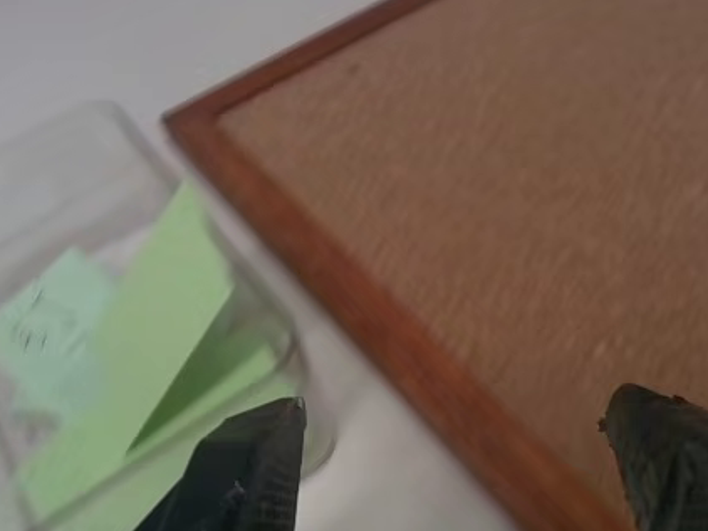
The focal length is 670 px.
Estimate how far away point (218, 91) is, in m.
0.305
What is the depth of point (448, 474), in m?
0.183
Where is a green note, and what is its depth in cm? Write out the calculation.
Pixel: (36, 338)
Opposite edges: (13, 381), (110, 300)
Size in pixels = √((110 − 13)² + (381 − 300)²) = 126 px
True size ≈ 4.0 cm
Depth = focal length × true size / size in pixels = 670 × 4.0 / 126 = 21.3 cm
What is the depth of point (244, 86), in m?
0.305
